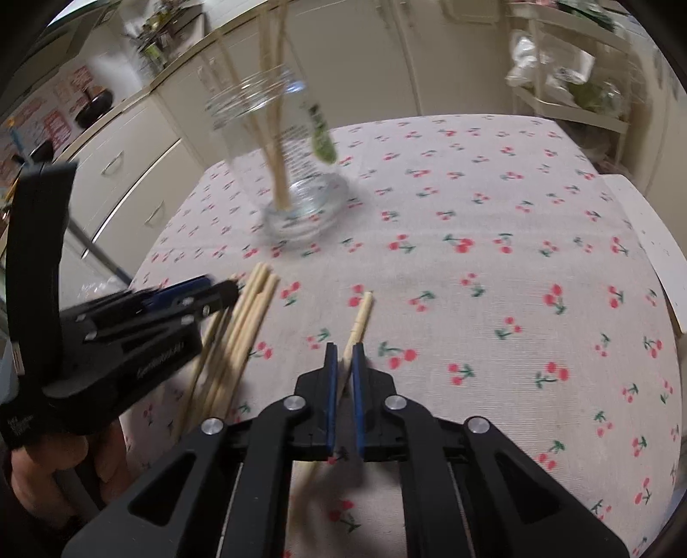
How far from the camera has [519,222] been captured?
0.466 feet

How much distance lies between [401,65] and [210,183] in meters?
0.752

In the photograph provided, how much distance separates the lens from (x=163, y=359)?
8.5cm

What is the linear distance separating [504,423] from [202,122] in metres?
1.403

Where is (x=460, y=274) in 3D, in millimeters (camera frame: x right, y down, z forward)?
(64, -8, 137)

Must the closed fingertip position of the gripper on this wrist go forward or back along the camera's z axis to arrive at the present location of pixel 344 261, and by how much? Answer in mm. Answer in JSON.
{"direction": "forward", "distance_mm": 39}

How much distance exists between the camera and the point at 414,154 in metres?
0.215

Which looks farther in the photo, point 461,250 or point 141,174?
point 141,174

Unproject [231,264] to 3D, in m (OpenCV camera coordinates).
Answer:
(-0.094, -0.020, 0.203)

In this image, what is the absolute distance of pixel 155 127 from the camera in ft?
2.760

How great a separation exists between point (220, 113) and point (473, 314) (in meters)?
0.200

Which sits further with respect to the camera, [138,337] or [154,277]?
[154,277]

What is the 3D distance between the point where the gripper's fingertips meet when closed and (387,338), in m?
0.023

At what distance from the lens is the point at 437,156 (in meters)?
0.205

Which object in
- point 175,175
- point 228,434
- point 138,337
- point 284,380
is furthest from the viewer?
point 175,175

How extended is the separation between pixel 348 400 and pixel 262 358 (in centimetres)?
5.8

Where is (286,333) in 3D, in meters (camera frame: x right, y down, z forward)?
(-0.035, 0.027, 0.151)

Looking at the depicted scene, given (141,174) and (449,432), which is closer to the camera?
(449,432)

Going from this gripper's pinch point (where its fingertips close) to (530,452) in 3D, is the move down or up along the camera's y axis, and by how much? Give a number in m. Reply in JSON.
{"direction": "down", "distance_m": 0.034}

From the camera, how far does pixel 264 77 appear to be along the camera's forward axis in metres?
0.124

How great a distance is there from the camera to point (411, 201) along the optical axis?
0.182m

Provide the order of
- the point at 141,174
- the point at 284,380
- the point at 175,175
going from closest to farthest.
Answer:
the point at 284,380, the point at 141,174, the point at 175,175

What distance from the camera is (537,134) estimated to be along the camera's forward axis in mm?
184

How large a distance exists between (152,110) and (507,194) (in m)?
1.449

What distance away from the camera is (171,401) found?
144 mm

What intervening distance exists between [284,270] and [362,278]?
0.057 meters

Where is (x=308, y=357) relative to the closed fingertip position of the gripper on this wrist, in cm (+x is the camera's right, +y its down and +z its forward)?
(-2.1, 0.1, 0.9)
